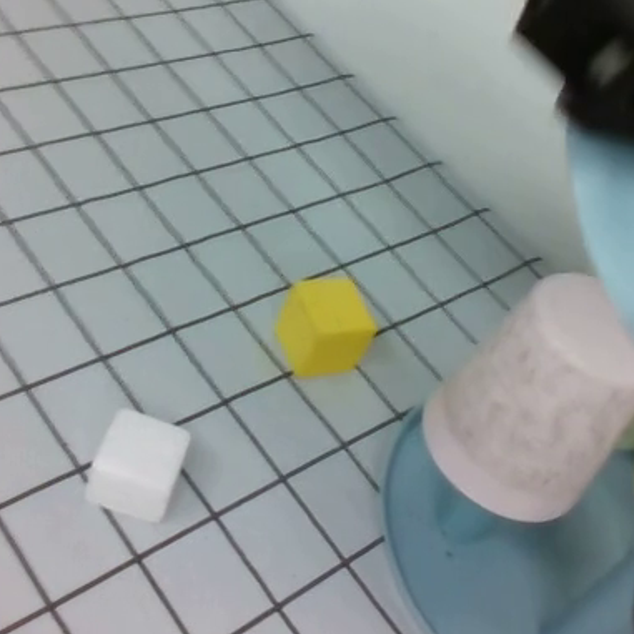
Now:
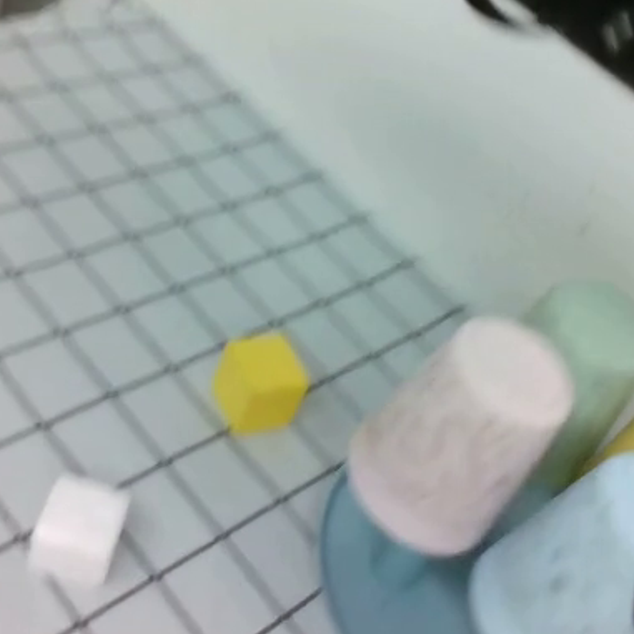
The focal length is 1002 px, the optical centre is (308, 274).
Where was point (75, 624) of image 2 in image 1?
[134, 558]
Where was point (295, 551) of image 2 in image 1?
[359, 498]
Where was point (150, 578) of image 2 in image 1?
[210, 516]
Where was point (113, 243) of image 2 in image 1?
[179, 176]
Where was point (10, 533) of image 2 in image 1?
[69, 464]
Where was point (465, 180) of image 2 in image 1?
[547, 124]
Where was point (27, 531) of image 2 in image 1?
[86, 463]
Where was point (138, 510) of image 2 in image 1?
[198, 448]
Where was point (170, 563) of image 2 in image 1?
[230, 502]
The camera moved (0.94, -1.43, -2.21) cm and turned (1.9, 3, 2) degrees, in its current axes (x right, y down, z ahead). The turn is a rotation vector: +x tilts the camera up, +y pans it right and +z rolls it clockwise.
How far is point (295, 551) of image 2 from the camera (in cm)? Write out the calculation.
Match in image 1: (359, 498)
Lens distortion: small
Without the rotation = (359, 498) rotated by (-1.9, -3, -2) degrees = (315, 532)
Disparity in x = 315 - 295 = 20 px
Pixels from centre = 315 - 308 = 7 px
Depth = (focal length · move right - pixels from centre · move ahead) / disparity = (1002 · 0.94 - 7 · (-2.21)) / 20 = (941.88 - (-15.47)) / 20 = 957.35 / 20 = 47.9 cm
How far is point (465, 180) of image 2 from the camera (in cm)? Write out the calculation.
Match in image 1: (547, 124)
Lens distortion: small
Without the rotation = (547, 124) rotated by (-1.9, -3, -2) degrees = (487, 152)
Disparity in y = 152 - 180 = -28 px
Pixels from centre = 152 - 274 = -122 px
Depth = (focal length · move down - pixels from centre · move ahead) / disparity = (1002 · (-1.43) - (-122) · (-2.21)) / (-28) = (-1432.86 - 269.62) / (-28) = -1702.48 / (-28) = 60.8 cm
